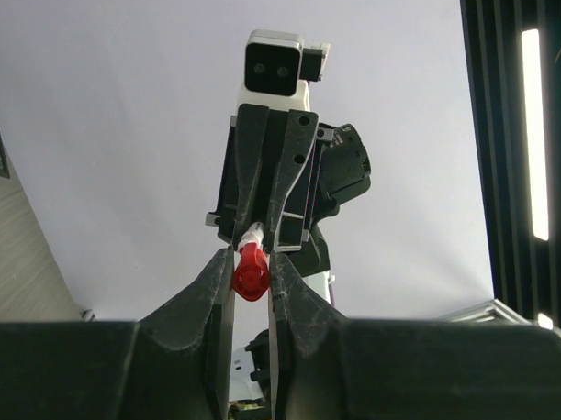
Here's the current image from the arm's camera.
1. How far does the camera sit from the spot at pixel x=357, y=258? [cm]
89.9
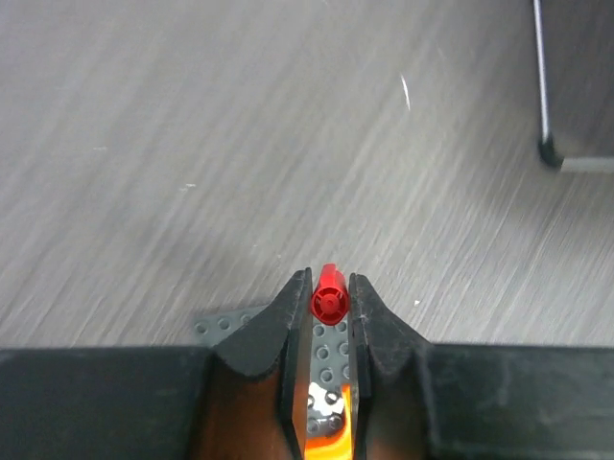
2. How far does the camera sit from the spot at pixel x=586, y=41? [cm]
30.9
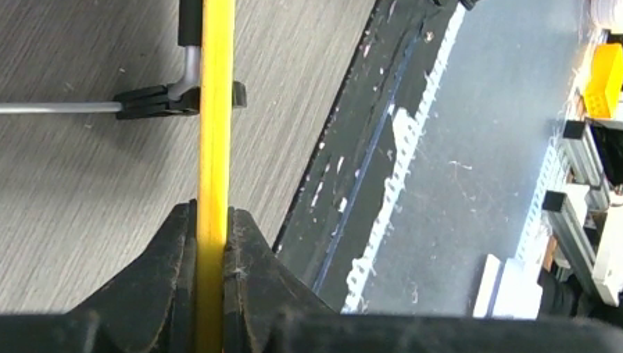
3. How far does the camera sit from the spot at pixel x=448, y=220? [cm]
64.5
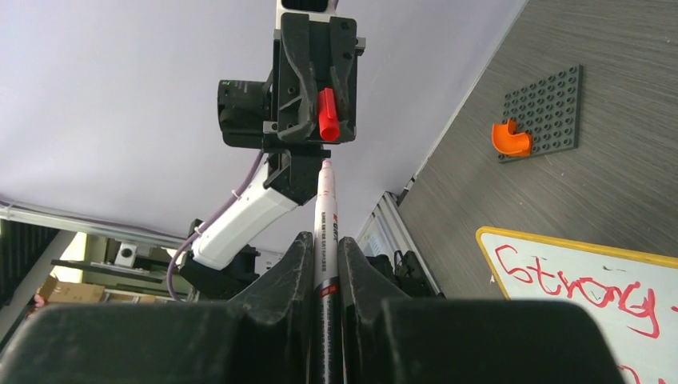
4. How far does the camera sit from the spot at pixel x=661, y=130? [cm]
39.0
